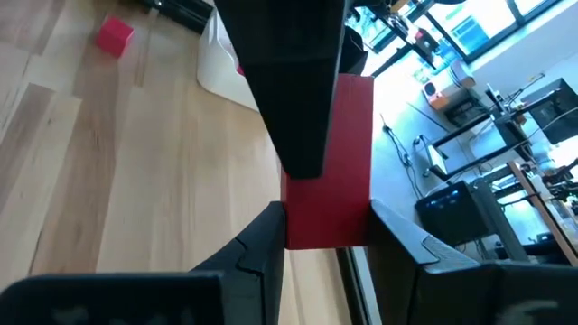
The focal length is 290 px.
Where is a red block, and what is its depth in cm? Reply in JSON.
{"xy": [115, 32], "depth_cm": 35.8}
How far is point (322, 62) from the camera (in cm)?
6.7
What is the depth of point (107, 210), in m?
0.281
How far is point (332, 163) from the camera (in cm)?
10.2
